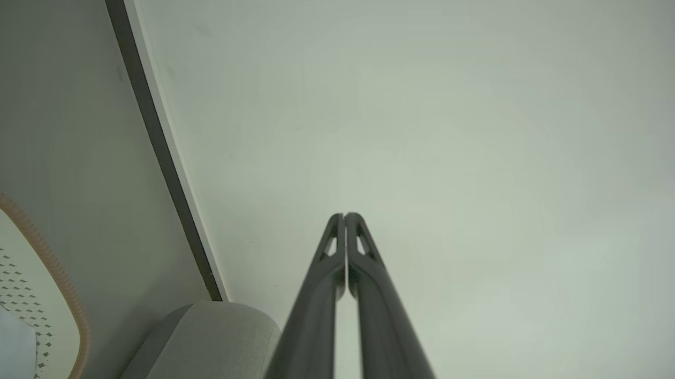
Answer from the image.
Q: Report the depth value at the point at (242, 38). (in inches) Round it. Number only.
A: 21
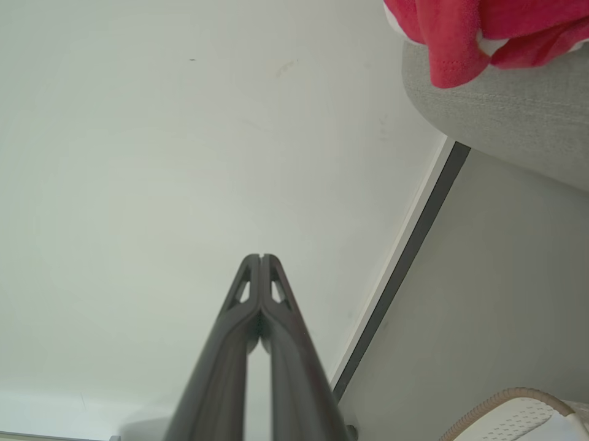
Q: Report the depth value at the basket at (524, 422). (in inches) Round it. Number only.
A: 15
